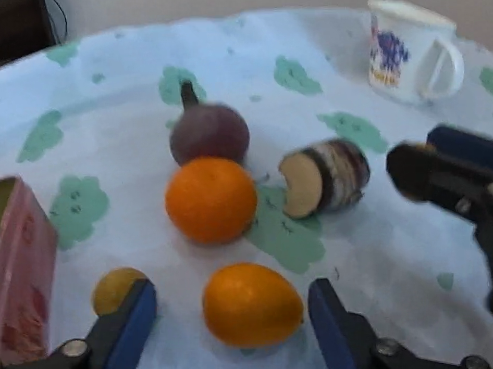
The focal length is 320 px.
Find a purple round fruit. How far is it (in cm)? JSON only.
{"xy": [208, 135], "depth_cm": 17.7}
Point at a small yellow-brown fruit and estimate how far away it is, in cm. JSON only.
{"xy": [116, 289], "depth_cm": 12.8}
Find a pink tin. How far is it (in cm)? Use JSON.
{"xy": [18, 265], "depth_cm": 12.3}
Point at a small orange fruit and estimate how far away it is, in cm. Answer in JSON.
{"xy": [249, 307], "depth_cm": 11.4}
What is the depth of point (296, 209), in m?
0.176
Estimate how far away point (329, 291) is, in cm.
10.4
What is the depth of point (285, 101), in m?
0.284
